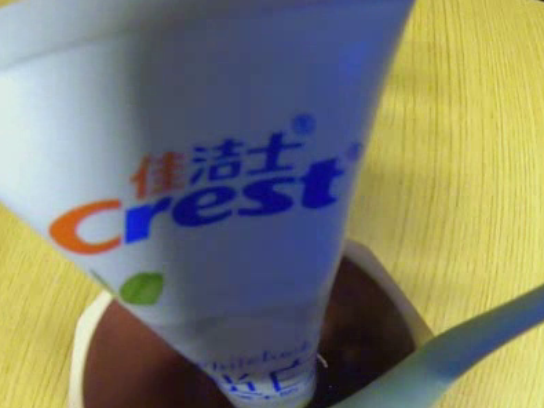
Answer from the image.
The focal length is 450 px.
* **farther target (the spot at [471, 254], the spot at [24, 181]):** the spot at [471, 254]
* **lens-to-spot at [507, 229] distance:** 19.0 cm
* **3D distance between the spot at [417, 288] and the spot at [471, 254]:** 3.2 cm
